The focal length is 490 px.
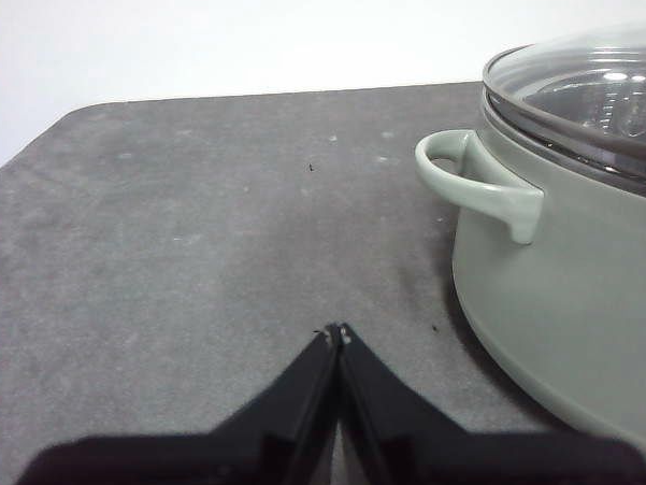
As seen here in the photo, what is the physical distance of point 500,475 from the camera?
0.169 ft

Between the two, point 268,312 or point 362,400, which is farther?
point 268,312

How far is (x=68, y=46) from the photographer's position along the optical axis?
69.0 centimetres

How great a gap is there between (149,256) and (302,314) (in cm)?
14.5

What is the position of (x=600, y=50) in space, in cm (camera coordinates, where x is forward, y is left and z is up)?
(30.3, -17.4, 12.1)

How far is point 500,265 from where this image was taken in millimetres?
223

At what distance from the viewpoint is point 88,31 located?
681 millimetres

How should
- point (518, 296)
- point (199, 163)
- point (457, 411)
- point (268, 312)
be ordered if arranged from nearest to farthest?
point (518, 296)
point (457, 411)
point (268, 312)
point (199, 163)

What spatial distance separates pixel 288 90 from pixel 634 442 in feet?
2.13

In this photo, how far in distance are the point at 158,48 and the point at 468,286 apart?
60.9cm

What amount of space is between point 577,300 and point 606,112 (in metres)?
0.17

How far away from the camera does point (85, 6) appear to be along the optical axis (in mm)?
665

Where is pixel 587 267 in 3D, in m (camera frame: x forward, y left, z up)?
(0.183, -0.100, -0.009)

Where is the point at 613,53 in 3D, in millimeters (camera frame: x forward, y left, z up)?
(303, -183, 119)

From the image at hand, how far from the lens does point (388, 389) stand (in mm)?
93

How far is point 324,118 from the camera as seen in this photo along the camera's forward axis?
24.98 inches

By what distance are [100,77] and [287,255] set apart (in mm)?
509

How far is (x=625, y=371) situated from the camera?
0.611 ft

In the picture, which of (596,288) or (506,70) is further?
(506,70)

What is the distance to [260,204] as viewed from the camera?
0.45 metres

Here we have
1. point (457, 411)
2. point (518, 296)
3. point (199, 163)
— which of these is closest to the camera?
point (518, 296)

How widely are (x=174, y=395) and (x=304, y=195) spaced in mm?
236

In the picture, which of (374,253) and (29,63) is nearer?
(374,253)
